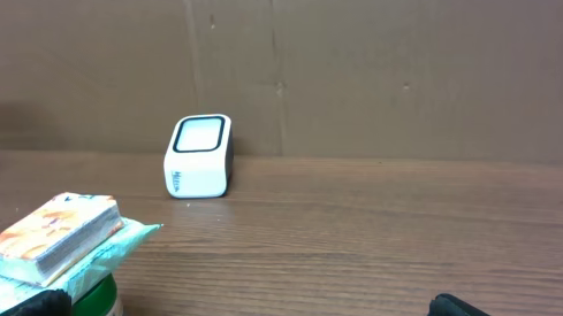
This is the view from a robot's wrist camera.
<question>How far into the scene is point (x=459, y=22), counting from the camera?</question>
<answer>From the viewpoint of this photo, point (x=459, y=22) is 52.3 centimetres away.</answer>
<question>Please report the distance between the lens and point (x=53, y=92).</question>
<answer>Along the camera's viewing axis, point (x=53, y=92) is 73.4 centimetres out.</answer>
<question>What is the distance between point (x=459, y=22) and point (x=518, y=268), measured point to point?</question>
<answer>As the crow flies, point (x=459, y=22) to point (x=518, y=268) is 32.5 centimetres.</answer>
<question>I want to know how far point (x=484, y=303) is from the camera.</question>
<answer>The camera's distance to point (x=484, y=303) comes out to 32.8 centimetres.</answer>
